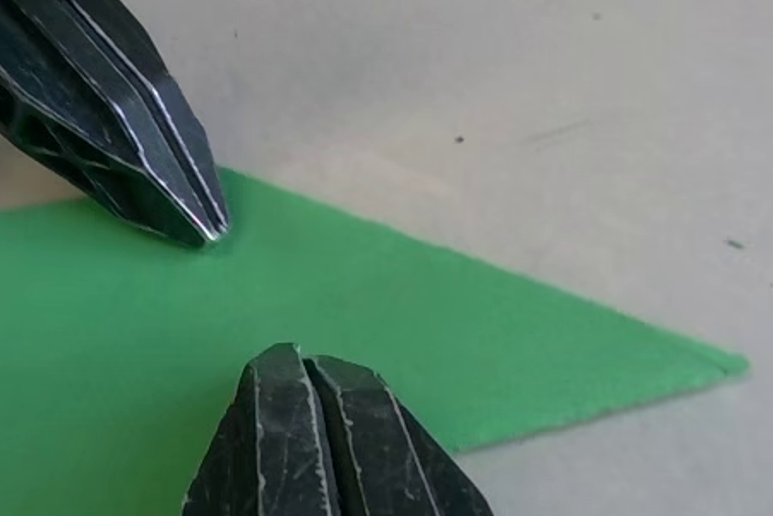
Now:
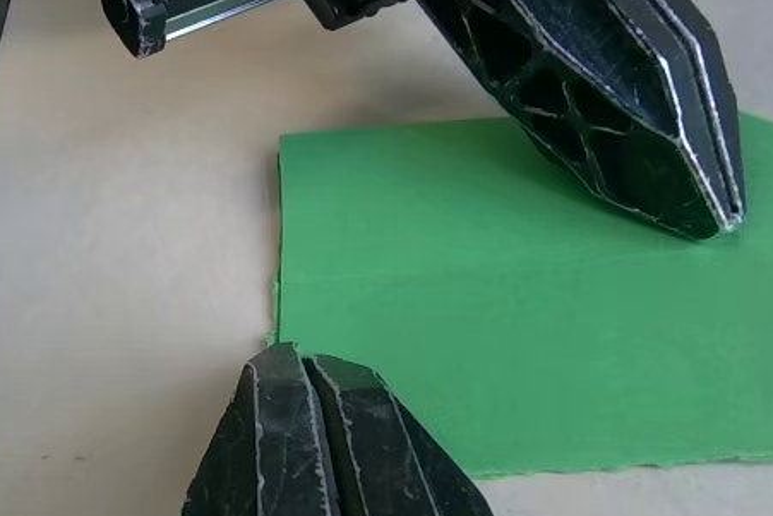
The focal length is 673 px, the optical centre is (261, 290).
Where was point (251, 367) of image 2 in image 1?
on the gripper
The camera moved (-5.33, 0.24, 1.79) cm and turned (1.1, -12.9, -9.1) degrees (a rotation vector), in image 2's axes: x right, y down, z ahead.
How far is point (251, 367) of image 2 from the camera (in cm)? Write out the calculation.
In image 1: it moves with the camera, so can't triangulate
Estimated depth ~ 8.3 cm
